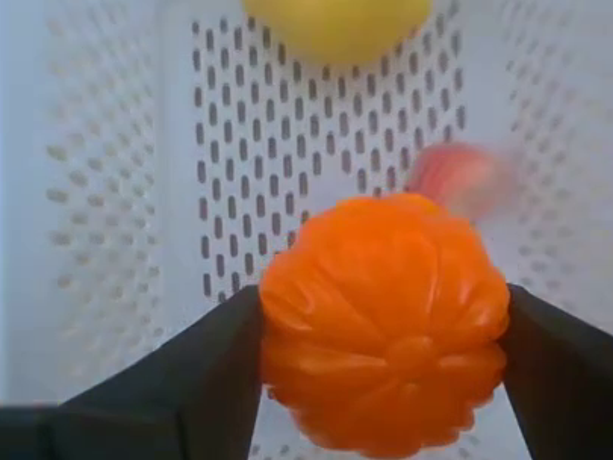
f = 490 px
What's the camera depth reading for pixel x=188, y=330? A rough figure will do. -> 3 inches
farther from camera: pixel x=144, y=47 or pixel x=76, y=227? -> pixel x=144, y=47
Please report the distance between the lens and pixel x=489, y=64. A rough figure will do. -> 7 inches
